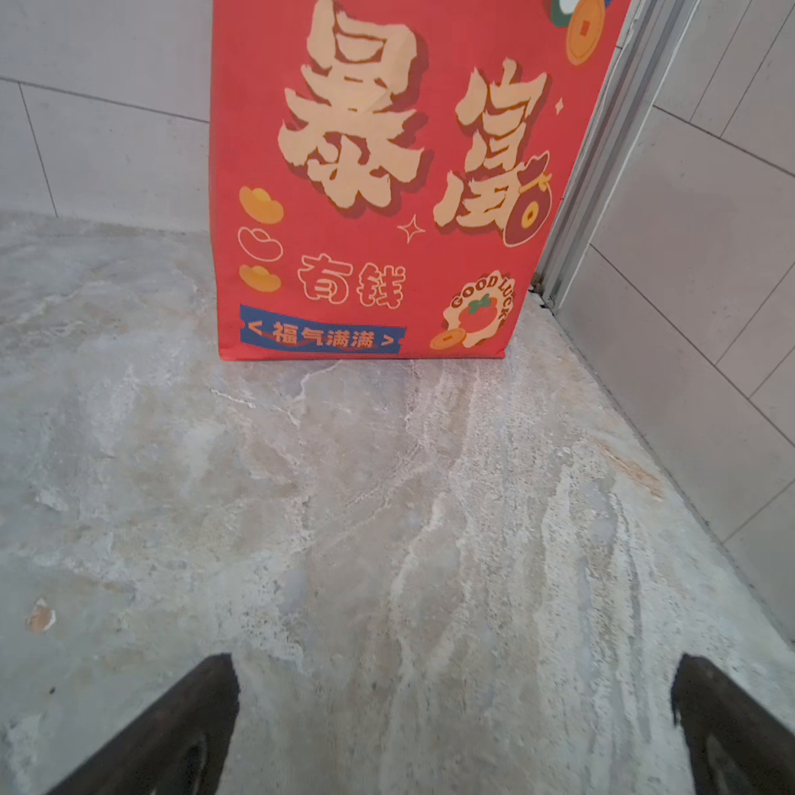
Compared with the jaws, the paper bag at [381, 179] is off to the left.
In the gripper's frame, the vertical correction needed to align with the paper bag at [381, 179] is 9 cm up.
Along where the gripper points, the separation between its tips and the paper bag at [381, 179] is 20 cm.
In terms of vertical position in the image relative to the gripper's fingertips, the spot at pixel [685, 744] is further down.
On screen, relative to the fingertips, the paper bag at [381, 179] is higher.
